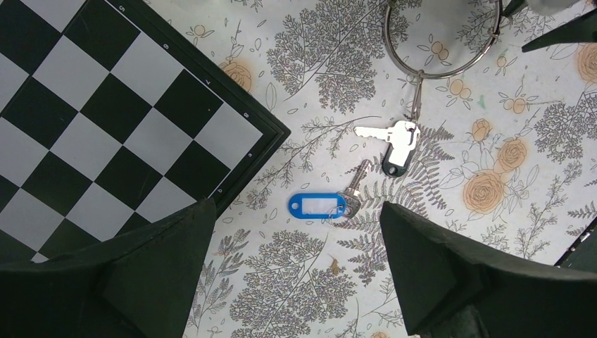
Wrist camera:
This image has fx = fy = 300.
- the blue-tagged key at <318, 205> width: 0.023 m
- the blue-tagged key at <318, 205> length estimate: 0.049 m
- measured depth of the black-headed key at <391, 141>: 0.255 m
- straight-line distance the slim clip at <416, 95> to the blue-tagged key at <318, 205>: 0.123 m
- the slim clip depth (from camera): 0.249 m
